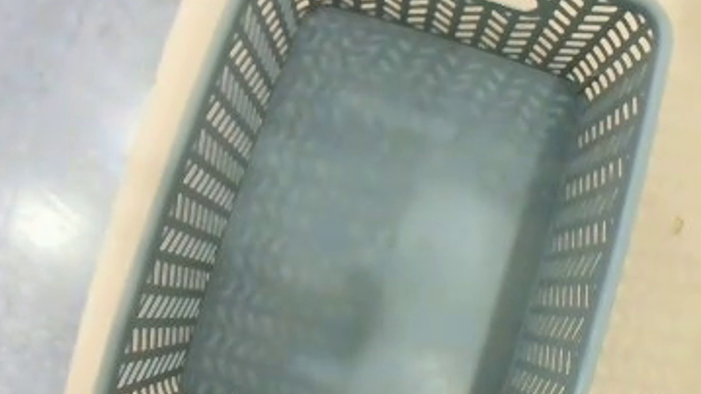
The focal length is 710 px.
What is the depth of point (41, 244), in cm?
127.7
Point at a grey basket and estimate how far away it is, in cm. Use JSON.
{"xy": [383, 242], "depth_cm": 45.1}
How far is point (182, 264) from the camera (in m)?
0.378
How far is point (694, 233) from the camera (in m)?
0.465
